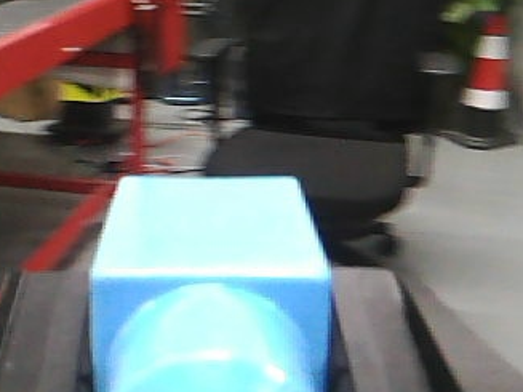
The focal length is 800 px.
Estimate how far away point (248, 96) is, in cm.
221.4
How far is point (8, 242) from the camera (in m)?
2.36
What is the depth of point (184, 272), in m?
0.09
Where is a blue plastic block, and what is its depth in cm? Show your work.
Pixel: (210, 266)
Opposite edges: (92, 349), (330, 347)
Size in the image = sqrt((330 - 92)^2 + (349 - 347)^2) = 238 px
True size ≈ 2.9 cm
Depth = focal length * true size / size in the image = 800 * 2.9 / 238 = 9.7 cm
